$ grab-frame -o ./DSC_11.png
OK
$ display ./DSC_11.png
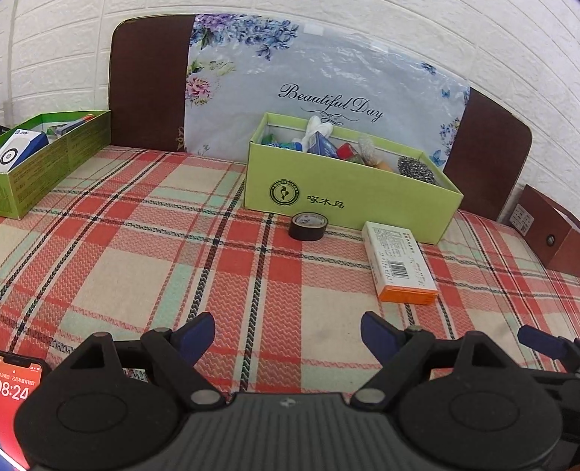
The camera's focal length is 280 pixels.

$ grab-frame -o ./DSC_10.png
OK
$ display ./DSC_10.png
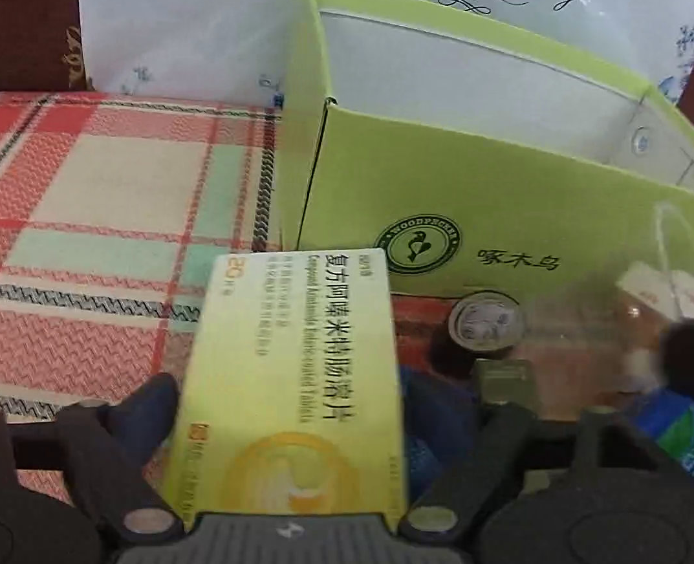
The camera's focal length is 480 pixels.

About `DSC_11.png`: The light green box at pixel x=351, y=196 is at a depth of 323 mm.
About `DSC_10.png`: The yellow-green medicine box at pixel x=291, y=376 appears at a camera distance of 130 mm.
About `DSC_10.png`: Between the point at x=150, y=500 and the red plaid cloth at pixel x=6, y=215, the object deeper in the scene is the red plaid cloth at pixel x=6, y=215.
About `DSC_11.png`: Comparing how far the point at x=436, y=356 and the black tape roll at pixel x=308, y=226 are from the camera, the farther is the black tape roll at pixel x=308, y=226.
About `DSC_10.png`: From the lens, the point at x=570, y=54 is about 283 mm away.
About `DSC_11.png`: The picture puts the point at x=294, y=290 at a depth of 257 mm.
